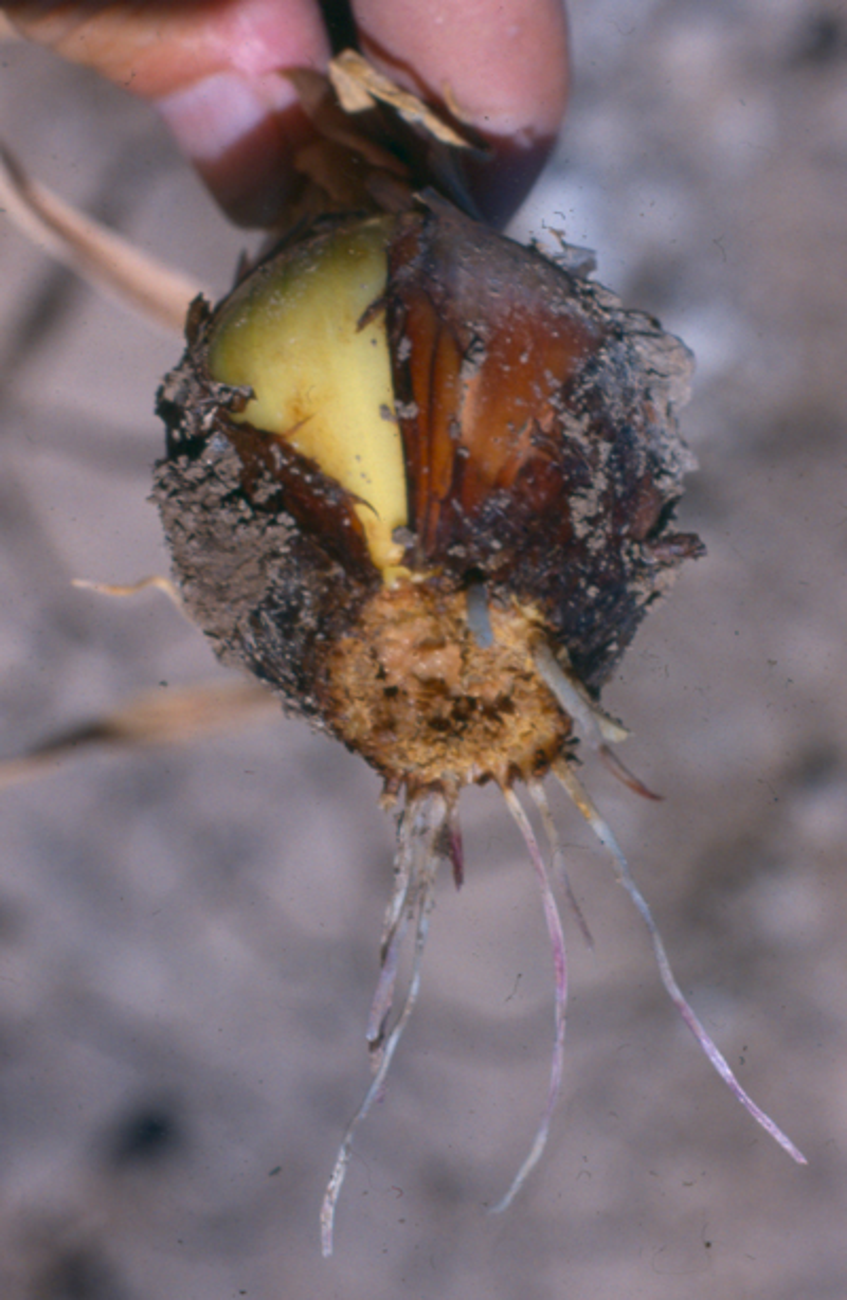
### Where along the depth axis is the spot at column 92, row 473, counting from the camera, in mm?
123 millimetres.

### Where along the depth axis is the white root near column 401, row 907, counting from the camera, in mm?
83 millimetres.

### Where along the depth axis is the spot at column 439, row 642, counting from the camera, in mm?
75 millimetres.

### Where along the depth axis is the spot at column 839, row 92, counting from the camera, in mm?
113 millimetres.

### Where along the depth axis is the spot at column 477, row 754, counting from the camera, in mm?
79 millimetres.

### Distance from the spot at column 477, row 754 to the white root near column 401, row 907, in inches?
0.6 inches.

